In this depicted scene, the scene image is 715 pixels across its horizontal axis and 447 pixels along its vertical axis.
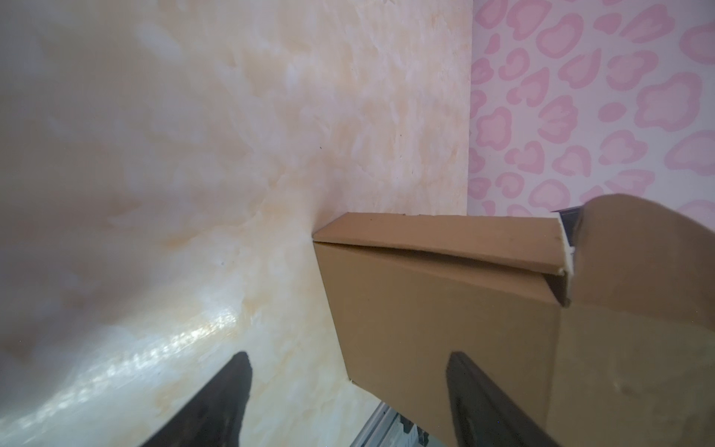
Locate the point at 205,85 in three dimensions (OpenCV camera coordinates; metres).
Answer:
(-0.075, -0.068, 0.131)

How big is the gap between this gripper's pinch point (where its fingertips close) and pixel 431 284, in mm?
70

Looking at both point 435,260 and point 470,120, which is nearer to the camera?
point 435,260

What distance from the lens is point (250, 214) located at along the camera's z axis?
0.511ft

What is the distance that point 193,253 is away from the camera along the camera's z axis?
0.432 feet

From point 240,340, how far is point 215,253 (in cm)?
5.5

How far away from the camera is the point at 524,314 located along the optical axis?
11.5 cm

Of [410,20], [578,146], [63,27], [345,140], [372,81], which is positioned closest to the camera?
[63,27]

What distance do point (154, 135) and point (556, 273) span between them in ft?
0.628

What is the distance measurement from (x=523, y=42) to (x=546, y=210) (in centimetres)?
34.5

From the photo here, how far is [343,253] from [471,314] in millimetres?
88

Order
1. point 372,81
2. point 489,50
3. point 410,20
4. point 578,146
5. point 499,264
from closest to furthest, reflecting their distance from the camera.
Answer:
point 499,264
point 372,81
point 410,20
point 578,146
point 489,50

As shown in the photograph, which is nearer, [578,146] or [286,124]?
[286,124]

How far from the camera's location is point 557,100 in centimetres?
52.2

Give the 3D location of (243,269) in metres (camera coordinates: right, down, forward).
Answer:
(-0.064, 0.026, 0.154)

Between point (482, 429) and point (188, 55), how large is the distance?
0.186m

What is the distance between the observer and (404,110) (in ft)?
1.027

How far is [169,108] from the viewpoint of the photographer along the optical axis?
0.392ft

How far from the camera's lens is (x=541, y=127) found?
545 mm

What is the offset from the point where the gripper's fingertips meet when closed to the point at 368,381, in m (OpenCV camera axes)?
(0.019, 0.084, 0.134)

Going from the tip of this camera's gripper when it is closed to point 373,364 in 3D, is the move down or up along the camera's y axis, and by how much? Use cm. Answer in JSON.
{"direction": "down", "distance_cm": 6.0}

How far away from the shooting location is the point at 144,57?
4.36 inches

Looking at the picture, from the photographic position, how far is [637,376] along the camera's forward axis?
9.5cm

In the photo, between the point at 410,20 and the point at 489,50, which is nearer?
the point at 410,20

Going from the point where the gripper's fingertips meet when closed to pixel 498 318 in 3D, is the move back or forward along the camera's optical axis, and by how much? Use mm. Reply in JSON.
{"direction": "forward", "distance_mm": 29}

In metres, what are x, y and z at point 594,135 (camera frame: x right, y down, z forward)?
(0.494, -0.165, 0.498)

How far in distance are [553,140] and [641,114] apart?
126mm
